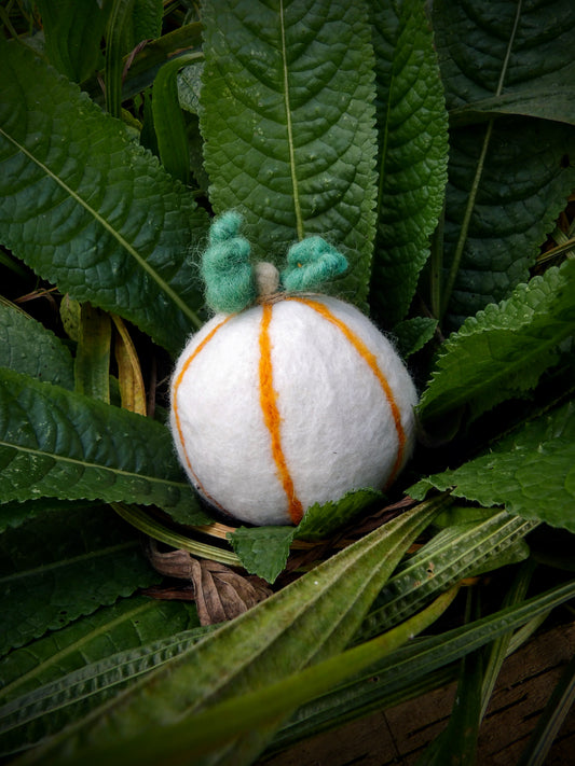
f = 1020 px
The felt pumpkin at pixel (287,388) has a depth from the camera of 30.3 centimetres.
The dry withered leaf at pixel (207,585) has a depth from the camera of 31.8 centimetres.
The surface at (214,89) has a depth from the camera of 34.0 centimetres.
